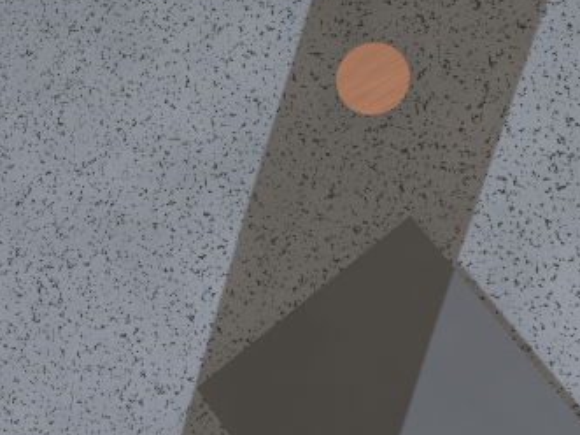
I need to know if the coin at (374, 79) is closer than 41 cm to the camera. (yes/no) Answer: yes
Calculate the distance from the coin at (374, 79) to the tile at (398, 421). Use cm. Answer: About 11.6 cm apart.
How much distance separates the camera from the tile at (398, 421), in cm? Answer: Somewhere near 31.0 cm.
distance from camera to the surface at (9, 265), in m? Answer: Depth: 0.350 m.
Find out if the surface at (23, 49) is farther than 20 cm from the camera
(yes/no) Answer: yes
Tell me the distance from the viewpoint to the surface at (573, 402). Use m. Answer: Approximately 0.300 m.
